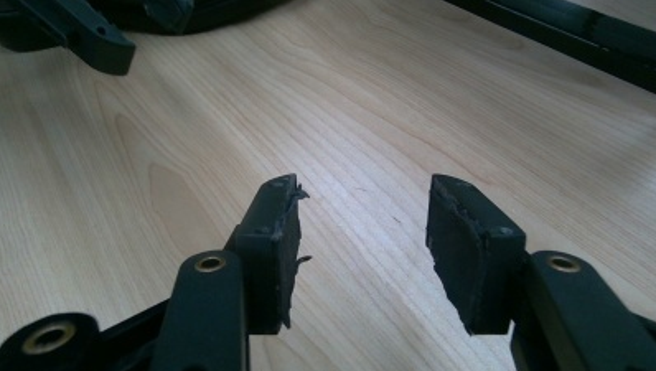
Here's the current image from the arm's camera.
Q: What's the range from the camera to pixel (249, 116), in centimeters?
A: 23.0 cm
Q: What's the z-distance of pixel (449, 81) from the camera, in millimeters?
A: 217 mm
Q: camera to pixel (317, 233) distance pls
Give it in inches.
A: 7.1 in
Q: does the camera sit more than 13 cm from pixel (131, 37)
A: yes
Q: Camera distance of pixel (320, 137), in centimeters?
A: 21.1 cm
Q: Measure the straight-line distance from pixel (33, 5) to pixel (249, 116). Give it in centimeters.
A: 11.2 cm
